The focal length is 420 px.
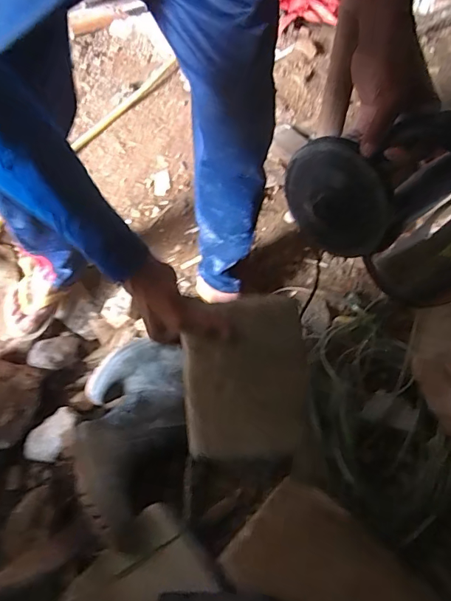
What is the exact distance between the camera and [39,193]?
40.6 centimetres

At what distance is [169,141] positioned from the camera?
1282mm

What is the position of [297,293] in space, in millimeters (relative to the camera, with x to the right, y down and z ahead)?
(174, -17, 1017)

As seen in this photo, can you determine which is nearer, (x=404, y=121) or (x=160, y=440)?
(x=404, y=121)

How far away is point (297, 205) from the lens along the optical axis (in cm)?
55.8

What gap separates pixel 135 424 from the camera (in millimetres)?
807

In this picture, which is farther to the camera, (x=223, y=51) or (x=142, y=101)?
(x=142, y=101)

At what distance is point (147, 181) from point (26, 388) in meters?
0.649

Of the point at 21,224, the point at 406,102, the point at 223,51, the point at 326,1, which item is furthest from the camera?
the point at 326,1

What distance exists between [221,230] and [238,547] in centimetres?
52.9

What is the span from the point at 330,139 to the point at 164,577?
0.670 meters

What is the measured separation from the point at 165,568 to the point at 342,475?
1.112 ft

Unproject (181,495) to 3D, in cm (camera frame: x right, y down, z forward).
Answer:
(-7.5, 33.8, 74.0)

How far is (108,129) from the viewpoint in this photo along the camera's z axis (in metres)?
1.303

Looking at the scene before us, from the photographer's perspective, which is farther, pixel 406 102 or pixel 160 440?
pixel 160 440

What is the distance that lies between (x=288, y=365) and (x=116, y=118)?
110.8cm

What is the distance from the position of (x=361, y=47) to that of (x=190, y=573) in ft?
2.430

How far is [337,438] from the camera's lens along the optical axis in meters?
0.797

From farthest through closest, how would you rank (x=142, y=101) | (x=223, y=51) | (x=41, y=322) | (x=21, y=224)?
1. (x=142, y=101)
2. (x=41, y=322)
3. (x=21, y=224)
4. (x=223, y=51)

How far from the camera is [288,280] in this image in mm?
1029

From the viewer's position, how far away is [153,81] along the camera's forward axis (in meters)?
1.395

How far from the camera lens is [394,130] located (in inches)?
17.50

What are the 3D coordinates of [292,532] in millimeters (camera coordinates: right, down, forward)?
(108, 373, 685)
